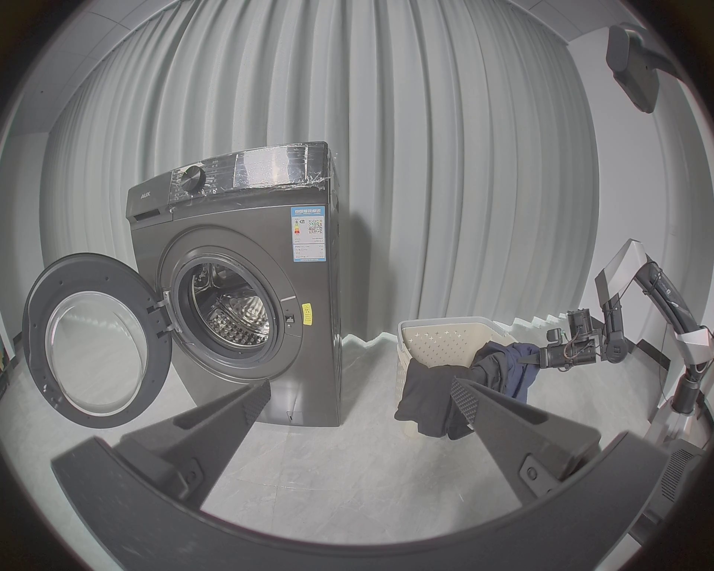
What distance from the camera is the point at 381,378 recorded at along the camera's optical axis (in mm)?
852

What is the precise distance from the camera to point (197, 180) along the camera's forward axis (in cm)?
30.3

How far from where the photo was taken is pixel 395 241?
97.9 centimetres

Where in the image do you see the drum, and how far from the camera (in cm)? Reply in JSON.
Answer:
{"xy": [231, 313], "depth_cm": 70.8}

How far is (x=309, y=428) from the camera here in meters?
0.595

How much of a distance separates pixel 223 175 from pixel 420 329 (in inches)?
28.52

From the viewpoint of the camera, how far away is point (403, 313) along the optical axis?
42.19 inches

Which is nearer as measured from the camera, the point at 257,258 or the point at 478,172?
the point at 257,258

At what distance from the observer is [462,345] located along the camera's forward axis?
0.687 meters

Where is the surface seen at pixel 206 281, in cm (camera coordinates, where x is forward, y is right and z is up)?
(68.6, -62.4, 1.8)

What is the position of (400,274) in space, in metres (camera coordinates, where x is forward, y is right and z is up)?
(1.015, 0.240, 0.061)

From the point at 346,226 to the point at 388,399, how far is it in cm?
80.7

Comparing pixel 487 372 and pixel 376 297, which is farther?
pixel 376 297

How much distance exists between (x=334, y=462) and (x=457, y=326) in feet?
2.081

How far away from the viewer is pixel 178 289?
40.5cm

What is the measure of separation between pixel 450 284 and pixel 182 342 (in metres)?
1.235

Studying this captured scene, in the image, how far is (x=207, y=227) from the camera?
0.359m
